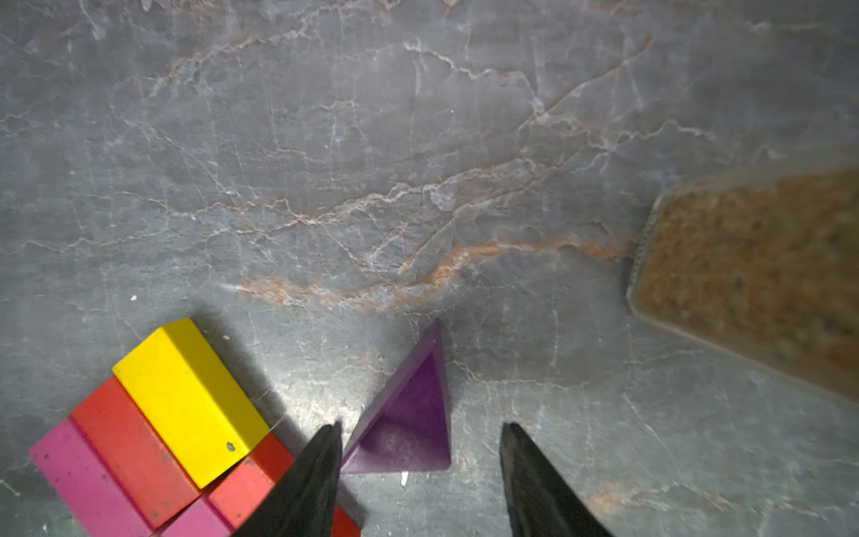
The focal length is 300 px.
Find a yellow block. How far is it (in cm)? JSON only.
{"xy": [180, 385], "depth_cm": 12.3}
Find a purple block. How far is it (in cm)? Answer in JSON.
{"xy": [64, 455], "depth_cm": 13.1}
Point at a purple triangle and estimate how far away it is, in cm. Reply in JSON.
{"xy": [401, 435], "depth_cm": 10.1}
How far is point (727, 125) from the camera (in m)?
0.110
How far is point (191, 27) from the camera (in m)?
0.124
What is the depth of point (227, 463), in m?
0.125
